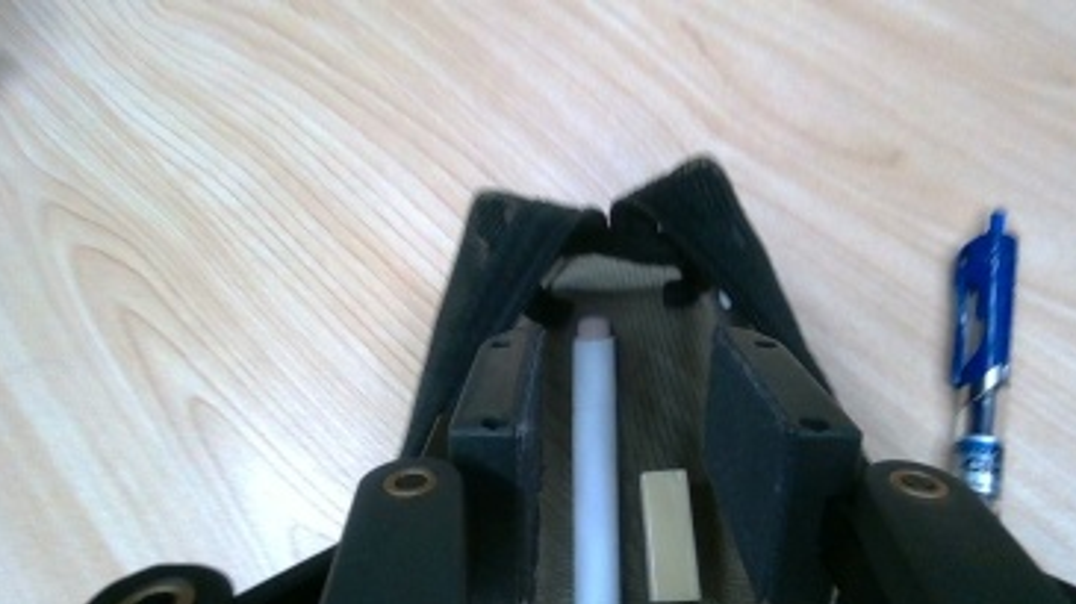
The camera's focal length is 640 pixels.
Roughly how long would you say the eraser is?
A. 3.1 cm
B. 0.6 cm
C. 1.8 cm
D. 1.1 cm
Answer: A
